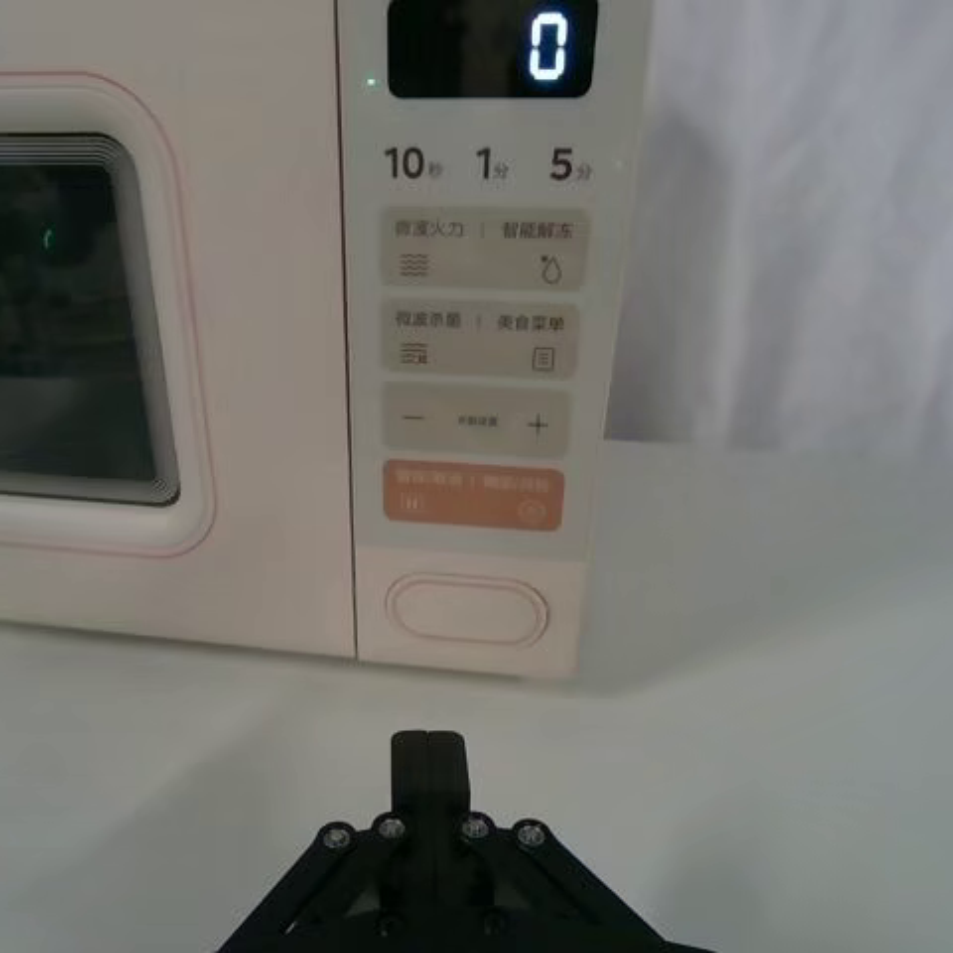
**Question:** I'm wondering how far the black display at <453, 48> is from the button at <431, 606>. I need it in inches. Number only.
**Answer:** 6.9

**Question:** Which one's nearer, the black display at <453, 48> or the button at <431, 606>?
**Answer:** black display

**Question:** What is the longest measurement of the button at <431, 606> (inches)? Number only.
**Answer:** 2.3

